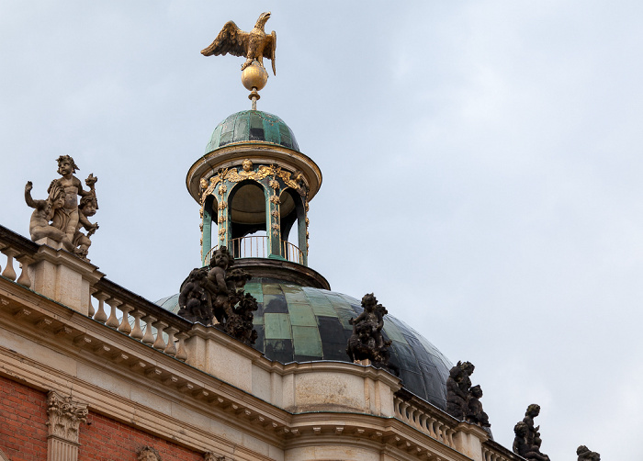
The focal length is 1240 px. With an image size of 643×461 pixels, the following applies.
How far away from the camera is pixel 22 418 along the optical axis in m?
20.2

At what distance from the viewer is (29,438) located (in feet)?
66.2

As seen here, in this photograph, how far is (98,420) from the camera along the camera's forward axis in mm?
21625

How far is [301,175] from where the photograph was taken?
4116cm

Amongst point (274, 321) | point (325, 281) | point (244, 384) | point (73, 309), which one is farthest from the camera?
point (325, 281)

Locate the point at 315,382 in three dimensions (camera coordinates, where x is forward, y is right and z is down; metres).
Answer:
(27.17, -0.13, 3.34)

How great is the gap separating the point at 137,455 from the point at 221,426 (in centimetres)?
259

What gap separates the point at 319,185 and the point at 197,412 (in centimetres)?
1892

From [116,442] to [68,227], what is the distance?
13.3 ft

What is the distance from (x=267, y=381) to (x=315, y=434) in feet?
5.03

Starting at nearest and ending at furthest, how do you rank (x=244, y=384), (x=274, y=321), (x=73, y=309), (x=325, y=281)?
(x=73, y=309) < (x=244, y=384) < (x=274, y=321) < (x=325, y=281)

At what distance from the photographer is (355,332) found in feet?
95.5

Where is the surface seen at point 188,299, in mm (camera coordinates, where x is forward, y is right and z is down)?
(25922, -2785, 1455)

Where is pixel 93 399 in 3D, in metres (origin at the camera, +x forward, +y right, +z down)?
(21.56, -3.98, 2.94)

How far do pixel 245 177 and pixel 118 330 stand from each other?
18.0m

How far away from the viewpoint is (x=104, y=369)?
22047mm

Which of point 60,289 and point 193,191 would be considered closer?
point 60,289

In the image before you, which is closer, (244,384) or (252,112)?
(244,384)

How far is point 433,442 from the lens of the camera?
28.2m

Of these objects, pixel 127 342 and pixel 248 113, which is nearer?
pixel 127 342

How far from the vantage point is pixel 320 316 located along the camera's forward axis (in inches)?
1302

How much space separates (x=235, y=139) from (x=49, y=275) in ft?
65.3

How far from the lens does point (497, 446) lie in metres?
31.8
